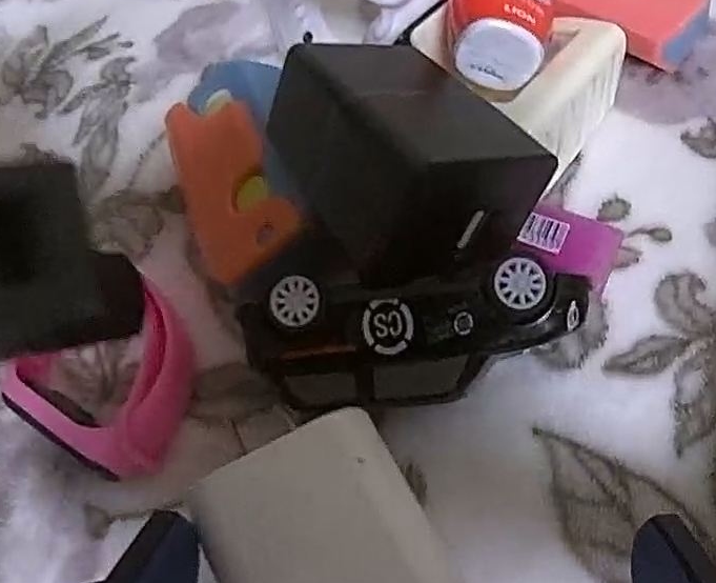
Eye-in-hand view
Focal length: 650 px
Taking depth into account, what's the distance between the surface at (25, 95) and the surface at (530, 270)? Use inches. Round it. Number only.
9
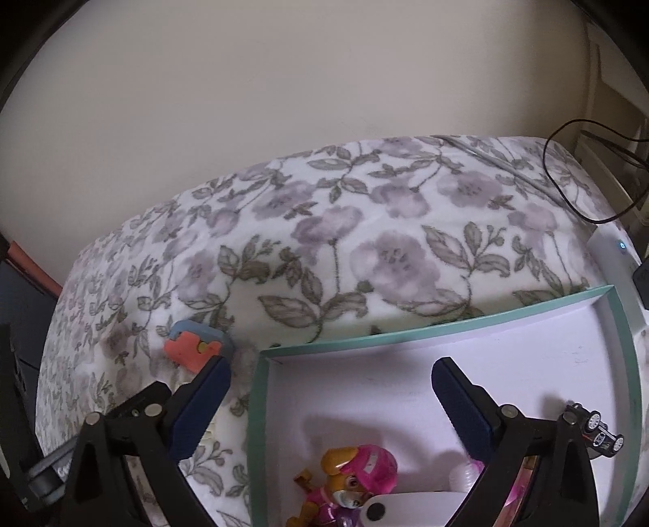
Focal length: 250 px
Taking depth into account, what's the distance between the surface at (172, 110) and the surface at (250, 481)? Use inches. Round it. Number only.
18
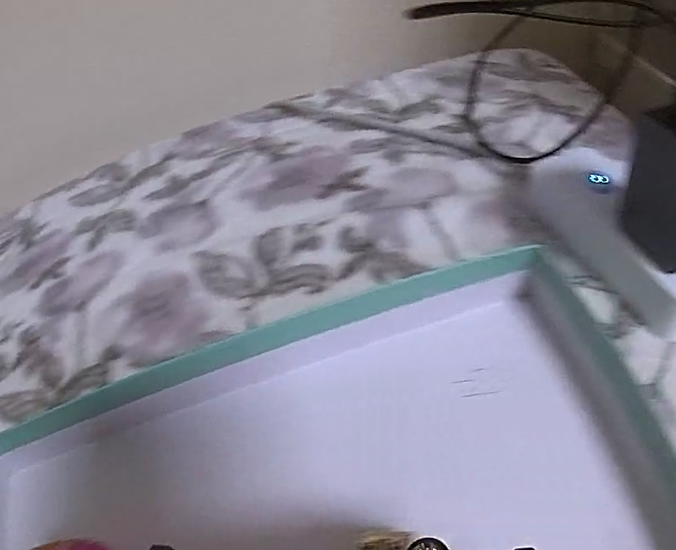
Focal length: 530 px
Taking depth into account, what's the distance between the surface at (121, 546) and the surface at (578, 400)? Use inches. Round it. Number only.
8
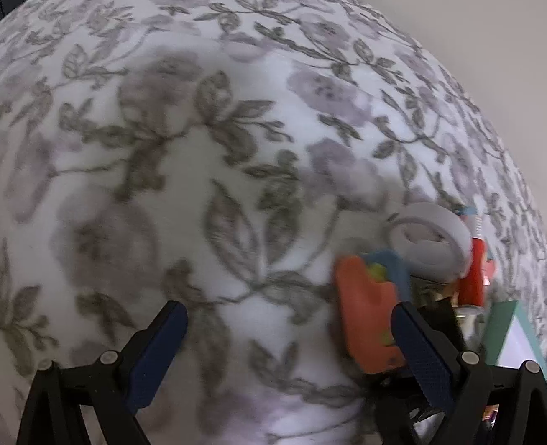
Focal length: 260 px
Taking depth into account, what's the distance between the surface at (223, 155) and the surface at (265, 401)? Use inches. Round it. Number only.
6
